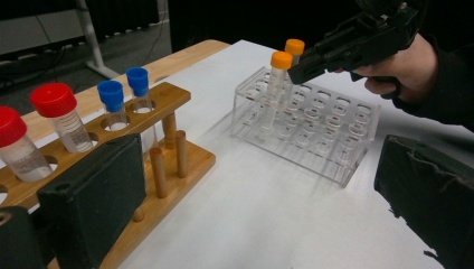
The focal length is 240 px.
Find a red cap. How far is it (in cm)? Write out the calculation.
Pixel: (53, 100)
Opposite edges: (45, 84), (61, 116)
Span in the image = √((61 - 45)² + (116 - 84)²) = 36 px
Actual span ≈ 2.2 cm
Distance = focal length · actual span / span in the image = 240 · 2.2 / 36 = 14.7 cm
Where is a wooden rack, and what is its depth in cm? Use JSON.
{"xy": [168, 96], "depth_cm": 23.3}
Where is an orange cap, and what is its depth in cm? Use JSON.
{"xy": [282, 58], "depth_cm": 24.1}
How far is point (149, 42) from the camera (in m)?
2.097
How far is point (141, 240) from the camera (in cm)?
20.7
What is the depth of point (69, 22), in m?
1.392
